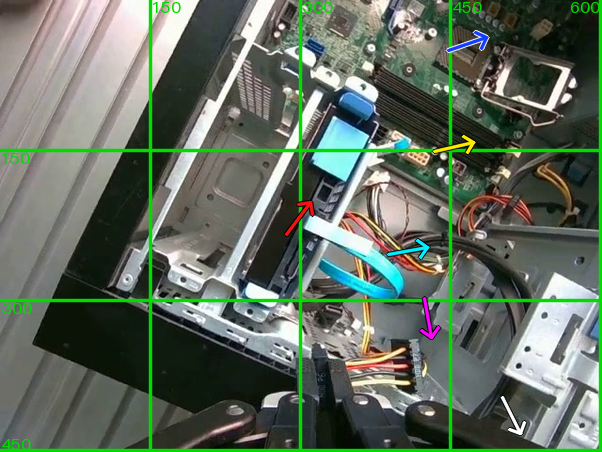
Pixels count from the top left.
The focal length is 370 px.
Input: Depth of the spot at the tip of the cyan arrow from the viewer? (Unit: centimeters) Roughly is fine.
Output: Roughly 30 centimeters
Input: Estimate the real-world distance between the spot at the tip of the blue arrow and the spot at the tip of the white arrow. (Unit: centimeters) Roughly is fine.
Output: Roughly 32 centimeters
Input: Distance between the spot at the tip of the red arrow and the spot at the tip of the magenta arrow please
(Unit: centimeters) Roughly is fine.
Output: Roughly 21 centimeters
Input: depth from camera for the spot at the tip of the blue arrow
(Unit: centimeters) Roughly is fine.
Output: Roughly 33 centimeters
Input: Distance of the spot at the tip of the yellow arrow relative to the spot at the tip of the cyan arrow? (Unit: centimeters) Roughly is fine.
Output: Roughly 11 centimeters
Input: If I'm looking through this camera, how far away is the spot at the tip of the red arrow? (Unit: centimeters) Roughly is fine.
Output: Roughly 19 centimeters
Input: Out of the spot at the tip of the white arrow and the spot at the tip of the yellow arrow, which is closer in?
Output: The spot at the tip of the white arrow
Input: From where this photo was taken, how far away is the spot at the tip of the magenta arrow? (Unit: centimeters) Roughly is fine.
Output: Roughly 33 centimeters
